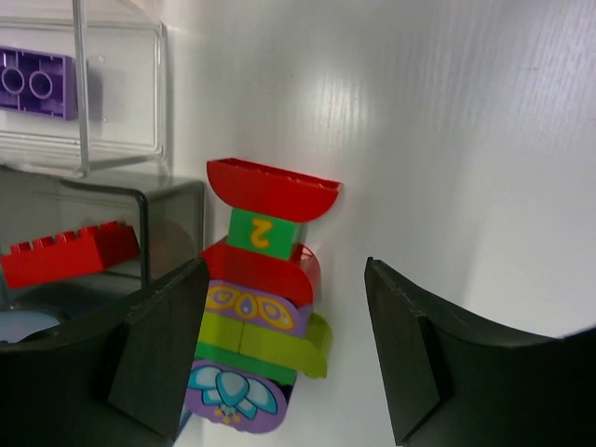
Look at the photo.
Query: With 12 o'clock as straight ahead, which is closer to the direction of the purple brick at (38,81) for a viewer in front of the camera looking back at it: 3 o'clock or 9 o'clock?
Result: 3 o'clock
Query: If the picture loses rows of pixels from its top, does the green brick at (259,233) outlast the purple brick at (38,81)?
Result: yes
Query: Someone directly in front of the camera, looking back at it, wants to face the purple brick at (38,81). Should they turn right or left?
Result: right
